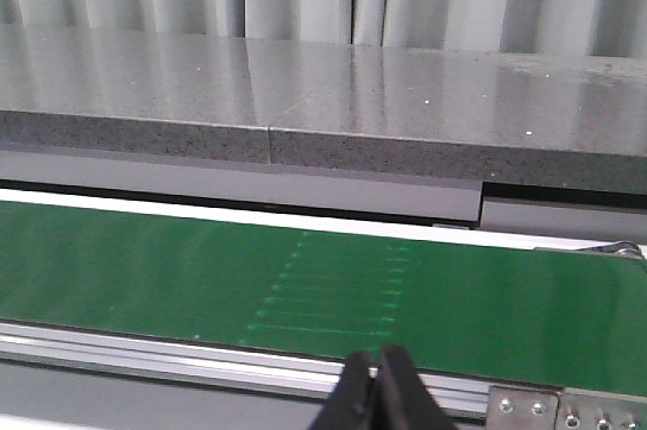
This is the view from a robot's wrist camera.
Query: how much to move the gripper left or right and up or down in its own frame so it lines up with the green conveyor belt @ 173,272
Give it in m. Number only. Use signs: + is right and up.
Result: -0.133, -0.086
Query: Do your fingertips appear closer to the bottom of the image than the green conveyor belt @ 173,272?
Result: yes
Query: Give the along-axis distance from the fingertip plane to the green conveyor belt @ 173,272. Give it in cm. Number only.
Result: 24.9
